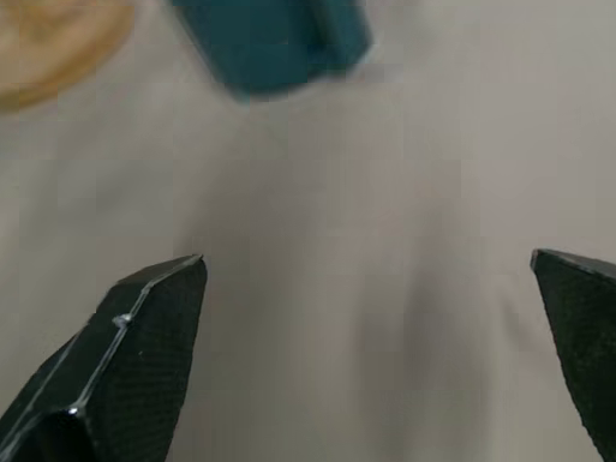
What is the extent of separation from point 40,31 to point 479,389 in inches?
11.81

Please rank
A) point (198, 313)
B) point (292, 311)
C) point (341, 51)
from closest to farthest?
point (198, 313) < point (292, 311) < point (341, 51)

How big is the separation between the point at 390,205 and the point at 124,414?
0.106m

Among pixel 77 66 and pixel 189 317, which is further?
pixel 77 66

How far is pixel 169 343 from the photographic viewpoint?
0.257 ft

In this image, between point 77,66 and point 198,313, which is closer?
point 198,313

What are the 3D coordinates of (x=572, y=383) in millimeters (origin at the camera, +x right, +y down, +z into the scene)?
(48, 27, 84)

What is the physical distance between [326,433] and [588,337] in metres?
0.070

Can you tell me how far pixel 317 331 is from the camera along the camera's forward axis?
136 mm

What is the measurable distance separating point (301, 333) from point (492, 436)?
0.182ft

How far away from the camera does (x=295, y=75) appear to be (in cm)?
20.5

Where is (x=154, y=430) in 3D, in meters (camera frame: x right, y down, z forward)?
(-0.023, 0.030, 0.072)

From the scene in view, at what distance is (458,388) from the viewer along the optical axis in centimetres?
11.7

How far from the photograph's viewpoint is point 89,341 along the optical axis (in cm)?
6.5

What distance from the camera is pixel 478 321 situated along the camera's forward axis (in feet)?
0.402

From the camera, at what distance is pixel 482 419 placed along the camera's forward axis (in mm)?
112

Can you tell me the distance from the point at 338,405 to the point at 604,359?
6.9 cm

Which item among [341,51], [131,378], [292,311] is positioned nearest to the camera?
[131,378]

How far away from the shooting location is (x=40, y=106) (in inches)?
10.06

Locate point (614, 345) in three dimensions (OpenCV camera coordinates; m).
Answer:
(0.047, 0.017, 0.071)

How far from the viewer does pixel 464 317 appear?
0.125m
